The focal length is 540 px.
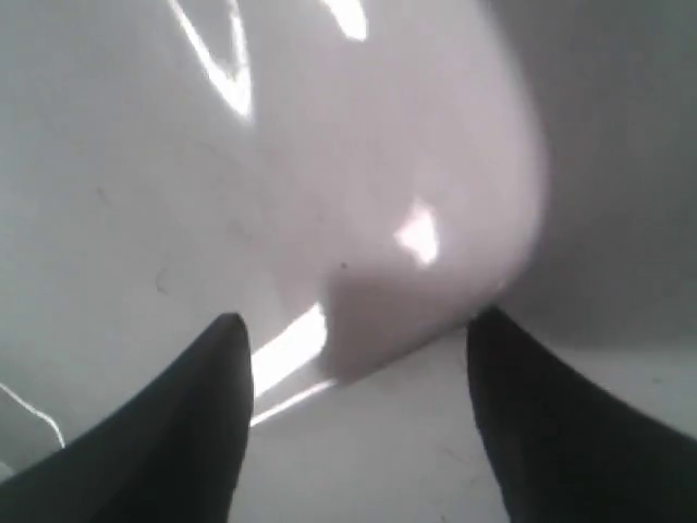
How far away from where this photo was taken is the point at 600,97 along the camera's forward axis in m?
0.101

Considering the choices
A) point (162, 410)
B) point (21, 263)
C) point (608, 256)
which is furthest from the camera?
point (21, 263)

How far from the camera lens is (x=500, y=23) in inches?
3.96

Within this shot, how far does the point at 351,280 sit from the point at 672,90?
0.076 m

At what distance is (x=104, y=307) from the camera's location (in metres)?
0.169

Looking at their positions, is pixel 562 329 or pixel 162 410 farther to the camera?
pixel 562 329

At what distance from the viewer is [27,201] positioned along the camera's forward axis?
155 mm

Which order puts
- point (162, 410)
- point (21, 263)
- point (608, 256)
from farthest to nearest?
point (21, 263)
point (608, 256)
point (162, 410)

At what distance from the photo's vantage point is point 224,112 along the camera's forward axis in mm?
125

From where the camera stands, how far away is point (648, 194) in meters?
0.107

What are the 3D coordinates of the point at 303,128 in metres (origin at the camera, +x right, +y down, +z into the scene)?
(-0.008, -0.024, 0.122)

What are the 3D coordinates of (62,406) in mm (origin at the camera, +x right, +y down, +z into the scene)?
(-97, 58, 203)

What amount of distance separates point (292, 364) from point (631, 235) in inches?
3.62

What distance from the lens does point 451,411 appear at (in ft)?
0.485

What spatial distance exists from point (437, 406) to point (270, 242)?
62 mm

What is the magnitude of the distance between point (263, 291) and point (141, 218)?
0.120ft

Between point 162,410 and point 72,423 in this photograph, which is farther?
point 72,423

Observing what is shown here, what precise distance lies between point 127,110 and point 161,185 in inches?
0.75

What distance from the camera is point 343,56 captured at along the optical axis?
0.367 feet

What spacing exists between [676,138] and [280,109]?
2.99 inches

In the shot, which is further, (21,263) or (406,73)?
(21,263)

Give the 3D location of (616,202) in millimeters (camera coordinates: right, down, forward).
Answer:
(54, -7, 110)

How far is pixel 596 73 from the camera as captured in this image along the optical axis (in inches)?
3.93
